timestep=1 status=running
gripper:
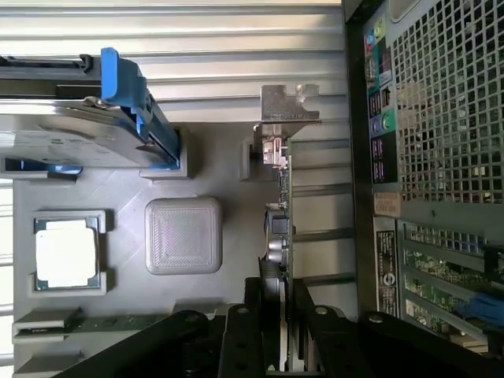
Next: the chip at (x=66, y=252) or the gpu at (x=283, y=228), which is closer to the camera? The gpu is closer.
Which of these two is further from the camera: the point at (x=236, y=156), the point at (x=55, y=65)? The point at (x=236, y=156) is the more distant one.
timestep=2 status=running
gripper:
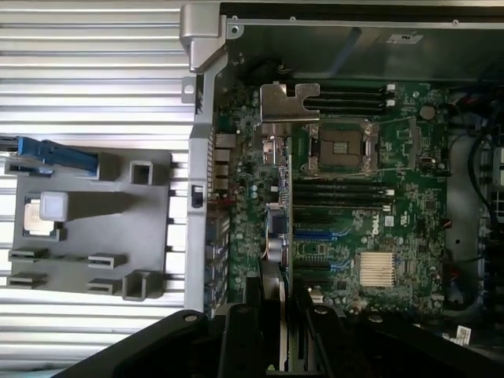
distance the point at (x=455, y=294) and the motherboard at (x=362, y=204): roughly 16.8cm
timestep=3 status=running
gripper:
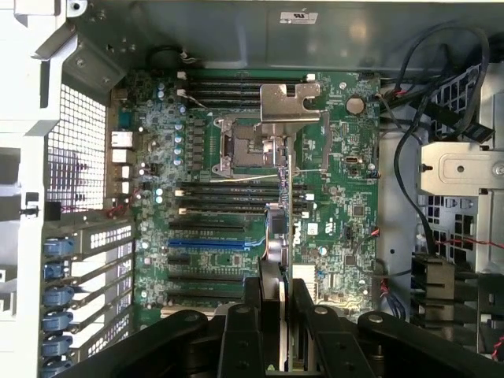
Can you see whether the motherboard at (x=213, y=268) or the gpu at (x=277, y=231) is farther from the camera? The motherboard.
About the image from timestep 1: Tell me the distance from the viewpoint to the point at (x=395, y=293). Looks like 25.6cm.
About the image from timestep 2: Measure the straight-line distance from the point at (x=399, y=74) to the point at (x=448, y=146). I'd say 11.7cm.
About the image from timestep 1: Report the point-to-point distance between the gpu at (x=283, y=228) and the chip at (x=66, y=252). I'd say 17.7cm.
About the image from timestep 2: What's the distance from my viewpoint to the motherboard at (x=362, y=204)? The camera is 40.2cm from the motherboard at (x=362, y=204).
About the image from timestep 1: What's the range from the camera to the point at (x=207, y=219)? 11.7cm or so.
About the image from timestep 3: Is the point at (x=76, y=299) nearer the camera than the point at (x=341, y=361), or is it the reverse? Should be the point at (x=341, y=361).
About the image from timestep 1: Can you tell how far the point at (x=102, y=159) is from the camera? 20.1cm, roughly.
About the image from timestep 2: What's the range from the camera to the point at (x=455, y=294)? About 40.0cm.
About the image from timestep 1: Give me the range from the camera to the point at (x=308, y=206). Approximately 27.0cm.
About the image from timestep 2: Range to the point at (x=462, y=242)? Around 41.4cm.
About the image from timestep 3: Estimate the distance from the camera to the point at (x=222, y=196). Depth: 36.1cm.
